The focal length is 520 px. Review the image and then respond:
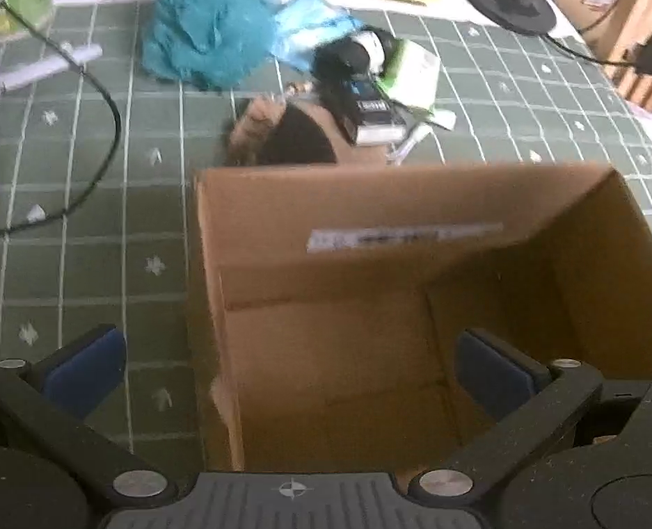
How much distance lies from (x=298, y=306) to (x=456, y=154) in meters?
0.230

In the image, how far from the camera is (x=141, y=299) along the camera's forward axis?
35.6cm

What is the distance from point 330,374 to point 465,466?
29.6 centimetres

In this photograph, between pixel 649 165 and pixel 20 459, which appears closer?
pixel 20 459

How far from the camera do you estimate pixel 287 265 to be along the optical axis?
0.303m

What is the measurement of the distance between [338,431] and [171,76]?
326 millimetres

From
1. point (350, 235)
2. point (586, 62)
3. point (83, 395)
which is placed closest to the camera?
point (83, 395)

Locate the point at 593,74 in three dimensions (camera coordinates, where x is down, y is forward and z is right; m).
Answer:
(-0.257, 0.625, 0.383)

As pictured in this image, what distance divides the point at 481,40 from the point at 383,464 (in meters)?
0.509

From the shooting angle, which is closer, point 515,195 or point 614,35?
point 515,195

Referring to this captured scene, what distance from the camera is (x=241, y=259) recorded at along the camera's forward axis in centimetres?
28.6

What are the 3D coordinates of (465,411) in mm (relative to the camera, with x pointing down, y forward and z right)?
(113, 373, 106)

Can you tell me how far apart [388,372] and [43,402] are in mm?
313

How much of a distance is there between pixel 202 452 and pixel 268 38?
34.3 centimetres

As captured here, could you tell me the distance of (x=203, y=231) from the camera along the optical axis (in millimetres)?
209

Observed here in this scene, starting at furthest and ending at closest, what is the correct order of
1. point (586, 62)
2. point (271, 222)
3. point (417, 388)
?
point (586, 62) → point (417, 388) → point (271, 222)

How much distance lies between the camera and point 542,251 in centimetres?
36.0

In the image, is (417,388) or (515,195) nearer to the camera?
(515,195)

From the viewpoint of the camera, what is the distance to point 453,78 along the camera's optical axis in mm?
540

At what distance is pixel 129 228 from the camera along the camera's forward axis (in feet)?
1.234

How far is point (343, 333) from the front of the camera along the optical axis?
375mm

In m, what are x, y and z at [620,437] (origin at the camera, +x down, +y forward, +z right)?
(0.028, 0.069, 0.046)

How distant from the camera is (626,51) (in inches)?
25.81
